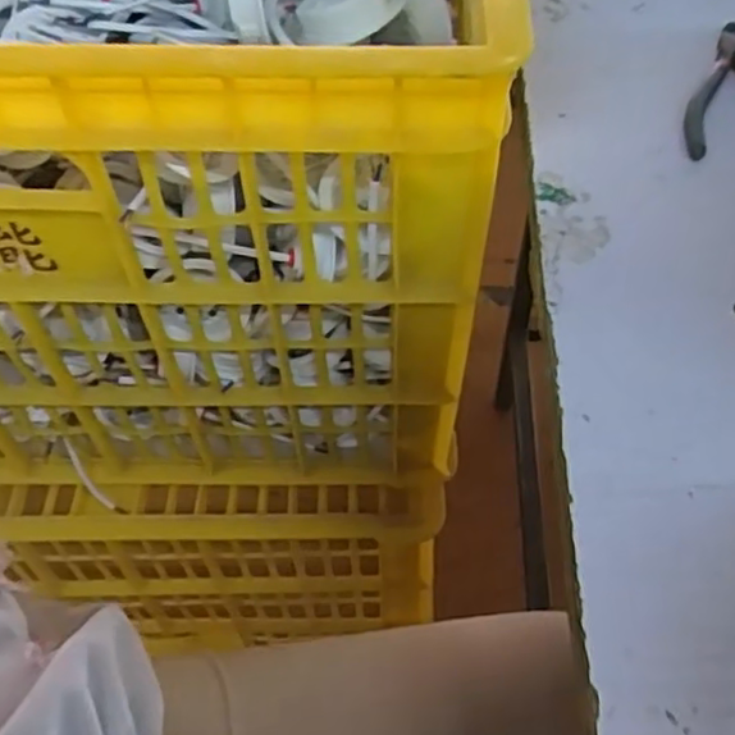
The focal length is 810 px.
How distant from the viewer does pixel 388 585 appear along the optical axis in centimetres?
82.9

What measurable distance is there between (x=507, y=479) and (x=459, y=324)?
0.755 metres

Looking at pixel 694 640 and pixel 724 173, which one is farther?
pixel 724 173

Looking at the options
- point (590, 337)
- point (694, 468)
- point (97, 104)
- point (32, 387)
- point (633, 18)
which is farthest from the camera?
point (32, 387)

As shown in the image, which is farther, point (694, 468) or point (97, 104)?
point (97, 104)

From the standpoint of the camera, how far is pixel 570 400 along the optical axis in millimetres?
345

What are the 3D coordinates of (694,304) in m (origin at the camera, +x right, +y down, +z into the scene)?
(0.154, -0.030, 0.379)

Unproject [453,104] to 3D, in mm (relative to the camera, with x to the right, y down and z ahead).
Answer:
(43, -131, 411)

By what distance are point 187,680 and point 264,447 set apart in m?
0.299

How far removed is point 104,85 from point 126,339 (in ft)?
0.699

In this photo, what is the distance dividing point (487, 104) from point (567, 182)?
2.40 inches

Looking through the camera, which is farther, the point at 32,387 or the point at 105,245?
the point at 32,387

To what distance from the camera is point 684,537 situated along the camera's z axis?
308 millimetres

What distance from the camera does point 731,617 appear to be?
0.949 ft

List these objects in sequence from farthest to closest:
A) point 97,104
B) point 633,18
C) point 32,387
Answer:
point 32,387, point 633,18, point 97,104

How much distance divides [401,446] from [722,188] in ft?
1.188

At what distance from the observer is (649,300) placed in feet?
1.252

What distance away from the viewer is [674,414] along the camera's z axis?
0.344 meters

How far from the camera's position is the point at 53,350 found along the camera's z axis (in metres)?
0.599

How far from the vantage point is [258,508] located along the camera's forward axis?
745 mm

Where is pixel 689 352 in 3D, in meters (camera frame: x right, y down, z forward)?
(0.146, -0.007, 0.363)

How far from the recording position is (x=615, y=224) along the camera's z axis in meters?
0.410

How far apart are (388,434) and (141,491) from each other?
235 millimetres
